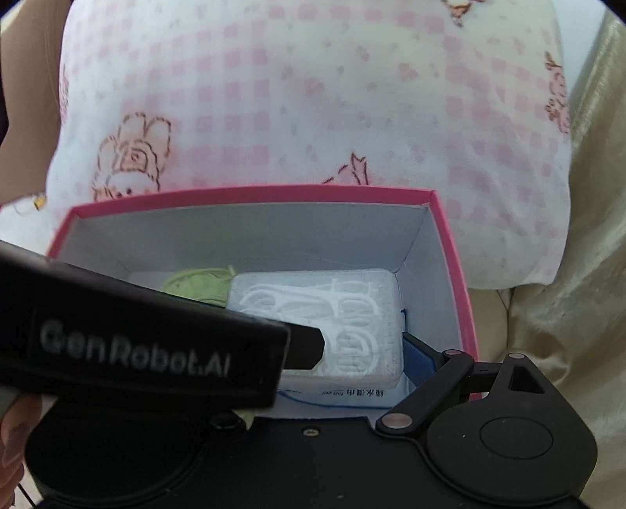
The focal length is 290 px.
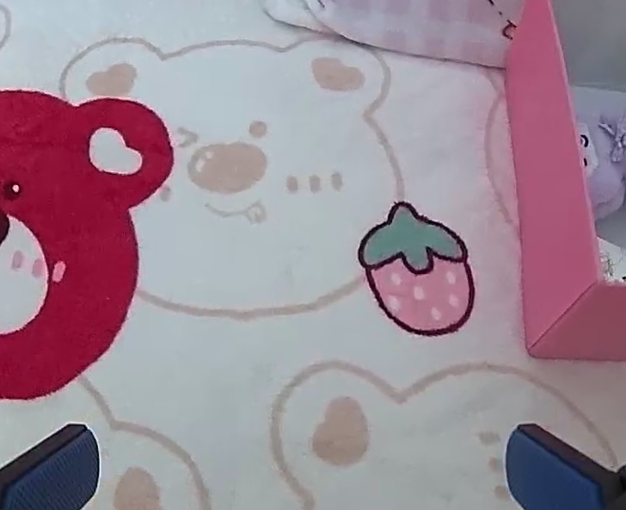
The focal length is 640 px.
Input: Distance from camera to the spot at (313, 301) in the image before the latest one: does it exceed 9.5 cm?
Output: yes
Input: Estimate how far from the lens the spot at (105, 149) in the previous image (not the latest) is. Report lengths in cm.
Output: 21.9 cm
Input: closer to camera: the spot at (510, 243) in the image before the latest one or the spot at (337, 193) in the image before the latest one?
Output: the spot at (337, 193) in the image before the latest one
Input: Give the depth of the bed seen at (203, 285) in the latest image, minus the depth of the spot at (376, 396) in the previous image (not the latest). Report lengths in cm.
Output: 16.2 cm
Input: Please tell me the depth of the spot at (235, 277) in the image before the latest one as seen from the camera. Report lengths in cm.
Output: 14.9 cm
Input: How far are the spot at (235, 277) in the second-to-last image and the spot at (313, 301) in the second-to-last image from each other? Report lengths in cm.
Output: 4.4 cm
